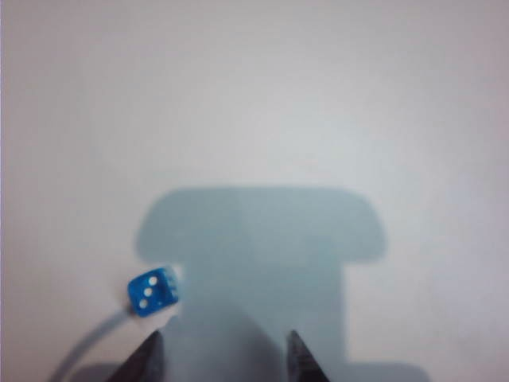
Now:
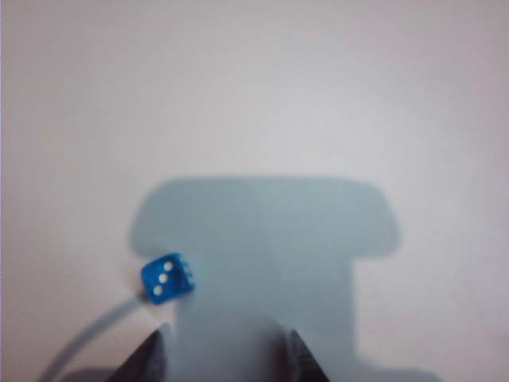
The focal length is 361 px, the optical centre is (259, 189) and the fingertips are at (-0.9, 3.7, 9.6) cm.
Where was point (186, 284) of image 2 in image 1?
[170, 297]
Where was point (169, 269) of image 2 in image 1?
[154, 283]
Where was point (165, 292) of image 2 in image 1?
[150, 305]
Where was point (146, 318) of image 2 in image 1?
[134, 330]
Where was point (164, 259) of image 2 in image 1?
[149, 274]
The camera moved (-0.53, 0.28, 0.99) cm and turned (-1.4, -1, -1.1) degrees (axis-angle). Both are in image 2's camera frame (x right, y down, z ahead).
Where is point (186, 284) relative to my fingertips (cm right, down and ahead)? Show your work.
In image 1: (170, 297)
Lens distortion: small
Corrected for the turn = (170, 297) rotated by (1.4, 1, 1.1) degrees = (175, 285)
Shift in x = 175 - 186 = -11 px
Pixels from centre = 175 - 259 = -84 px
Depth = (focal length * move right - pixels from centre * move ahead) / shift = (361 * (-0.53) - (-84) * 0.99) / (-11) = (-191.33 - (-83.16)) / (-11) = -108.17 / (-11) = 9.8 cm
Right of the camera = (x - centre x) * depth / focal length = (186 - 259) * 9.8 / 361 = -2.0 cm
Down from the camera = (y - centre y) * depth / focal length = (284 - 189) * 9.8 / 361 = 2.6 cm
Offset = (right, down, depth) - fingertips = (-2.0, 2.6, 9.8) - (-0.9, 3.7, 9.6) = (-1.1, -1.1, 0.2) cm
Between the fingers? maybe
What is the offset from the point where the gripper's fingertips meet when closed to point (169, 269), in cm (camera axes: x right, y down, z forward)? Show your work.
In image 1: (154, 283)
Lens distortion: small
Corrected for the turn = (154, 283) rotated by (1.4, 1, 1.1) degrees = (160, 271)
Shift in x = 160 - 169 = -9 px, too small to triangulate
Estimated depth ≈ 10.2 cm
Right of the camera = (x - centre x) * depth / focal length = (169 - 259) * 10.2 / 361 = -2.5 cm
Down from the camera = (y - centre y) * depth / focal length = (269 - 189) * 10.2 / 361 = 2.3 cm
Offset = (right, down, depth) - fingertips = (-2.5, 2.3, 10.2) - (-0.9, 3.7, 9.6) = (-1.6, -1.4, 0.6) cm
Between the fingers? maybe
